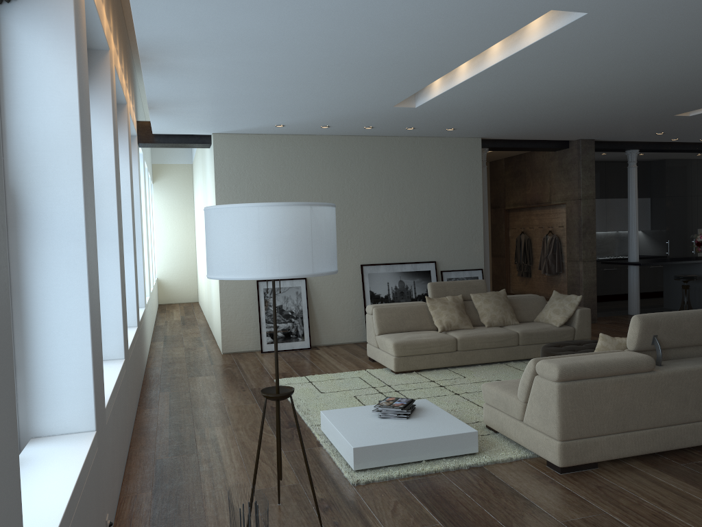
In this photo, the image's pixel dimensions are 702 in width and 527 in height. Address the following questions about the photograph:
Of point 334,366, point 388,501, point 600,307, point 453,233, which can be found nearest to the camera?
point 388,501

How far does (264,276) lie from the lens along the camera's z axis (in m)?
2.93

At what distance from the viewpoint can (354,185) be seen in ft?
28.8

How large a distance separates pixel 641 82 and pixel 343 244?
431 centimetres

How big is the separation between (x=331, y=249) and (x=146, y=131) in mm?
5976

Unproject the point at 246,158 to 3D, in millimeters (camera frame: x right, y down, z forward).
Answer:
(-1429, -1439, 8311)

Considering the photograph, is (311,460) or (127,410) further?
(127,410)

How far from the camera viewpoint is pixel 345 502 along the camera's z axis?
3.55 metres

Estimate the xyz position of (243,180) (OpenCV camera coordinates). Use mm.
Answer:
(-1467, -1129, 8312)

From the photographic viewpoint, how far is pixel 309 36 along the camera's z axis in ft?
14.4

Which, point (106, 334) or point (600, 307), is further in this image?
point (600, 307)

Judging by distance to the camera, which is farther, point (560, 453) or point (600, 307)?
point (600, 307)

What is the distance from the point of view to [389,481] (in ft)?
12.6

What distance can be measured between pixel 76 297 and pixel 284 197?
577 cm

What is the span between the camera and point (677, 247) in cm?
1324

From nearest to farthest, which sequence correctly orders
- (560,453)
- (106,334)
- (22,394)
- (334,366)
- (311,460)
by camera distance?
(22,394), (560,453), (311,460), (106,334), (334,366)

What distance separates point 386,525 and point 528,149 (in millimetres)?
8053

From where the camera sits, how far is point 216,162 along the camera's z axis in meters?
8.20

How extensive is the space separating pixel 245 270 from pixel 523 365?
4.82 metres

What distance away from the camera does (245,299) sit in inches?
330

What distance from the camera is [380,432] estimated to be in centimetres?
422

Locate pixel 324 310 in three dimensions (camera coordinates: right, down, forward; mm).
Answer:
(-378, 672, 8700)

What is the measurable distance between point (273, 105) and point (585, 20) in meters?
3.42
